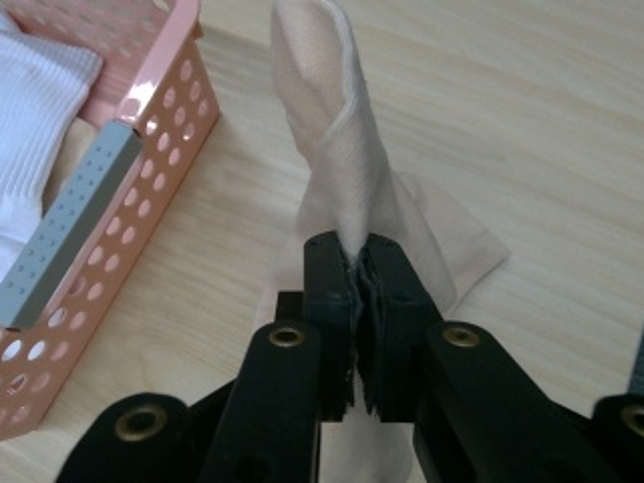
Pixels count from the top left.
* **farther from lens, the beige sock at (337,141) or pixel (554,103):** pixel (554,103)
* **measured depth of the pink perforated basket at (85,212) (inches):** 6
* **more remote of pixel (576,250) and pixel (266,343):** pixel (576,250)
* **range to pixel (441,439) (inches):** 3
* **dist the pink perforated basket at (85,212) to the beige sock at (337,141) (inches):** 4
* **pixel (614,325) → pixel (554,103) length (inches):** 5
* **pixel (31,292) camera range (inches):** 5
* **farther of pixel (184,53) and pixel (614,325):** pixel (614,325)
